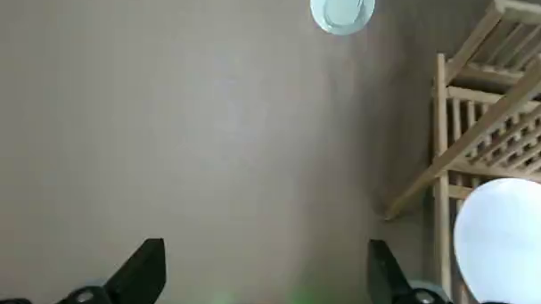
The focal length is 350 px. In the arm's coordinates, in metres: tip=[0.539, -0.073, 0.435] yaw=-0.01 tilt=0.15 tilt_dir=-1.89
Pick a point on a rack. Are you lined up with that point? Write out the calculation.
Rack: at (485, 119)
Where the gripper would land: (298, 92)
Error right in the picture ≈ 0.203 m
Error up in the picture ≈ 0.006 m (measured parallel to the ground, though from here the point appears below the landing spot)
Picture right, in the arm's axes = (cos(yaw), sin(yaw)) = (cos(-0.01), sin(-0.01)) = (1.000, -0.010)
Picture up, in the arm's axes = (-sin(yaw), cos(yaw)) = (0.010, 1.000)
Move = error right · picture right + error up · picture up = 0.203 · (1.000, -0.010) + 0.006 · (0.010, 1.000) = (0.203, 0.004) m
Goal = tip + move = (0.539, -0.073) + (0.203, 0.004) = (0.742, -0.069) m
Distance to move = √(0.203² + 0.004²) = 0.203 m
Lined up (within 0.02 m)? 0.203 ≥ 0.02, so no
